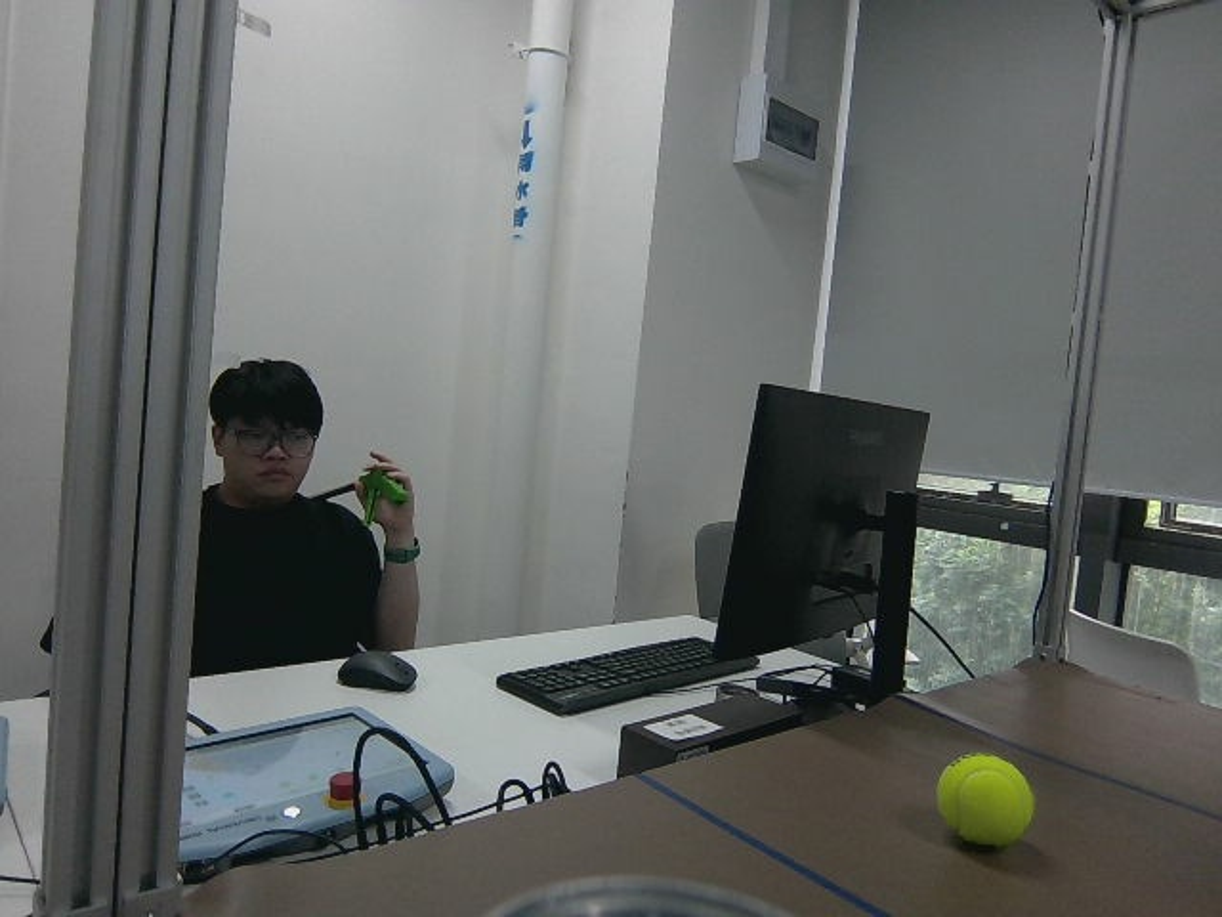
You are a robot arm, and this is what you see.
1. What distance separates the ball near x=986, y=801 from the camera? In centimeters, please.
65.5 cm
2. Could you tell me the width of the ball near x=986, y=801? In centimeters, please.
6.8 cm
